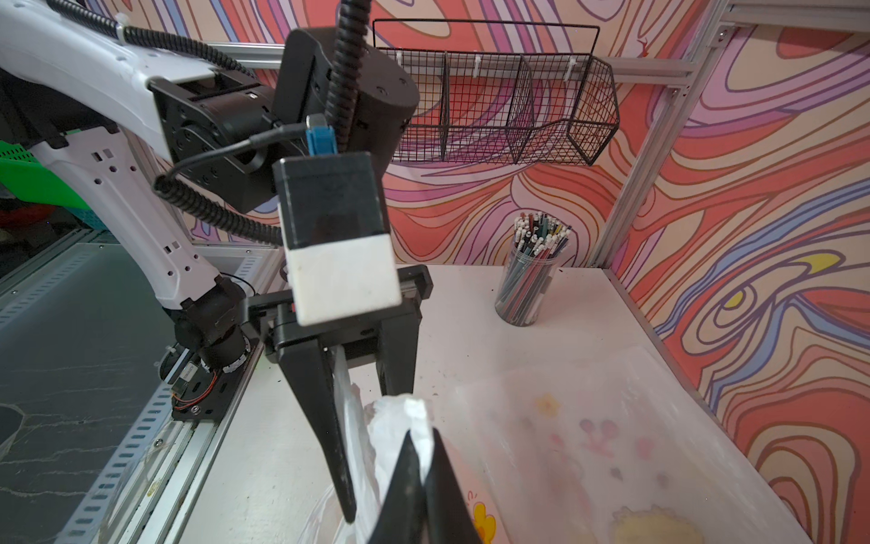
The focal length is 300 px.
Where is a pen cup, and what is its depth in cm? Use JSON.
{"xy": [527, 274], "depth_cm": 51.8}
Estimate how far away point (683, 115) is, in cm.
55.0
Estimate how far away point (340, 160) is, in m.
0.10
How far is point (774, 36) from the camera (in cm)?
42.4
